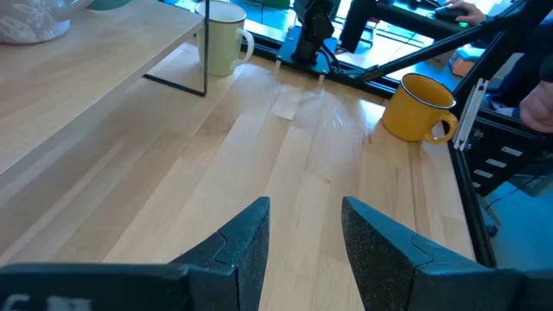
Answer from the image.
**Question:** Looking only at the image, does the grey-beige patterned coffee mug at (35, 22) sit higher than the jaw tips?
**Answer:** yes

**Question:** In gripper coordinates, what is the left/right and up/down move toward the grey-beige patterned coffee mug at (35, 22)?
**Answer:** left by 265 millimetres, up by 90 millimetres

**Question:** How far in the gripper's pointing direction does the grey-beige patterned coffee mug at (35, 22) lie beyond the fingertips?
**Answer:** 224 millimetres

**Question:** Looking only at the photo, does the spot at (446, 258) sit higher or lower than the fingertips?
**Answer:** lower

